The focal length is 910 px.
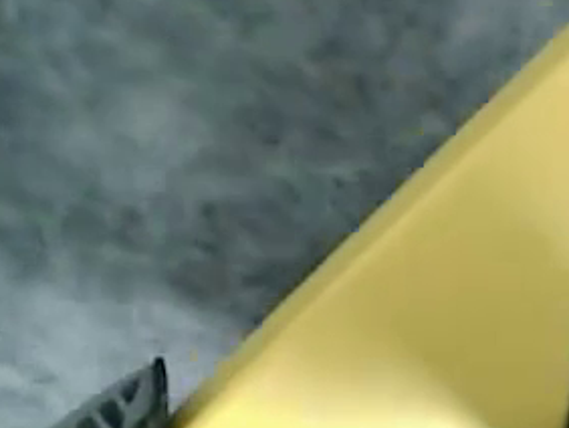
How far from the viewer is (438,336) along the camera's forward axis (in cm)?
10.8

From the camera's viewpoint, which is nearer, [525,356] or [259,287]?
[525,356]

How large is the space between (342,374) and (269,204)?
28mm

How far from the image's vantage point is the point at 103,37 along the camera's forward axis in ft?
0.374

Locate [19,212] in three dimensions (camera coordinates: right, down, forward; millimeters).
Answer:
(-35, 0, 121)

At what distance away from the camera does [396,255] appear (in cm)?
10.6

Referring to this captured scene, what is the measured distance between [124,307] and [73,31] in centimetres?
3.9

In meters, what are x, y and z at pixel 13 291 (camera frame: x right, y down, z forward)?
(-0.038, 0.011, 0.126)

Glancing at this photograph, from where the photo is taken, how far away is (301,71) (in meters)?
0.119

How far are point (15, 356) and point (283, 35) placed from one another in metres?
0.059

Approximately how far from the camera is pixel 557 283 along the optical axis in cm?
10.6

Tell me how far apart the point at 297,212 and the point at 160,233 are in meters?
0.019

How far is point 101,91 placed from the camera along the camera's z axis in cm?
11.7

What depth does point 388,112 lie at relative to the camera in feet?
0.403

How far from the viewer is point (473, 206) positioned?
0.342ft

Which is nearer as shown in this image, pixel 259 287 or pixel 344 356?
pixel 344 356

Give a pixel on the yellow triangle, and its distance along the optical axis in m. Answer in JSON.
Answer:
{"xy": [436, 388], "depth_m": 0.110}
